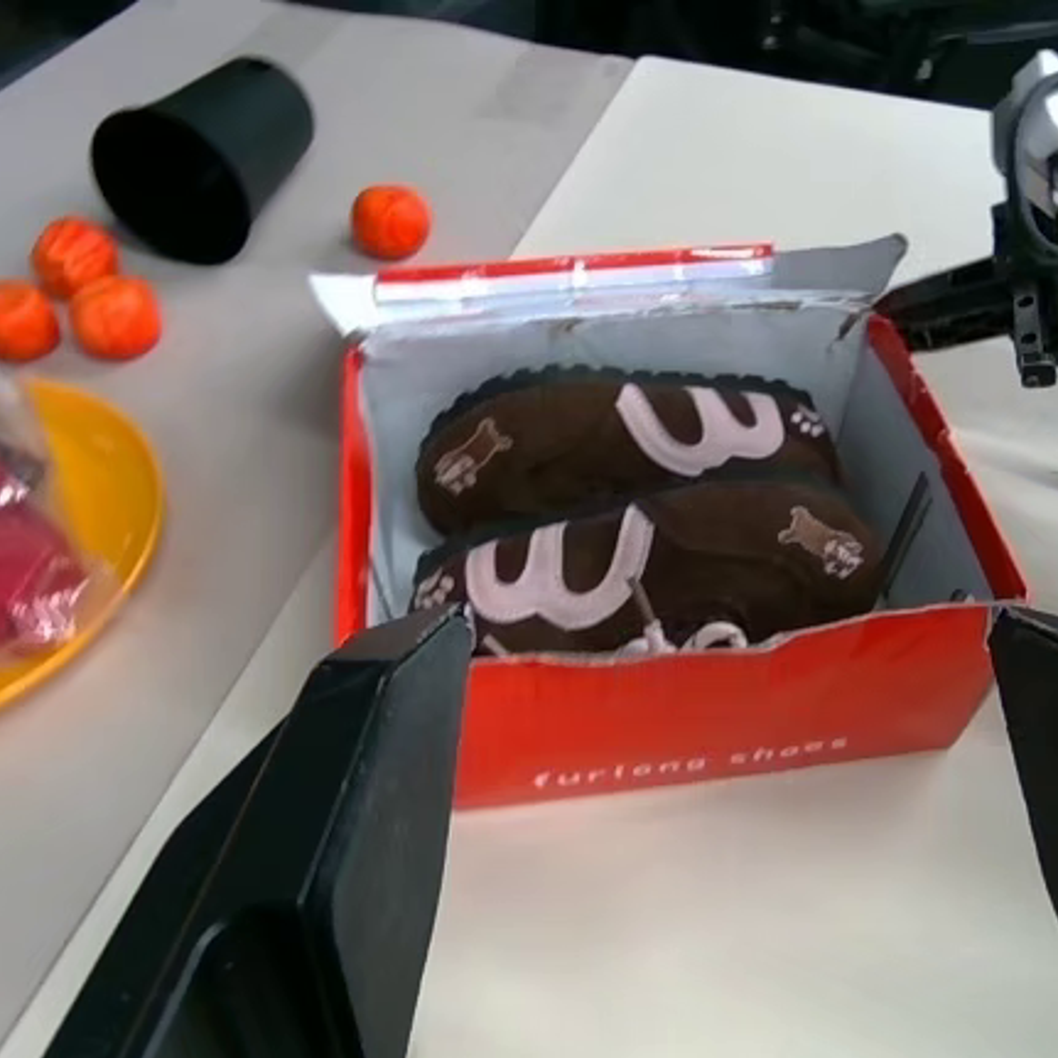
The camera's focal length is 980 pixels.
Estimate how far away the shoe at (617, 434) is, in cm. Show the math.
Actual size ≈ 15.1 cm
Endpoints: (418, 463), (814, 407)
Apparent size = √((814 - 418)² + (463 - 407)²) = 400 px
Depth = focal length × actual size / apparent size = 980 × 15.1 / 400 = 37.0 cm
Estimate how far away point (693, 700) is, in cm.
28.4
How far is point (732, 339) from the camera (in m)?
0.371
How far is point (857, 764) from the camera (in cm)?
33.4
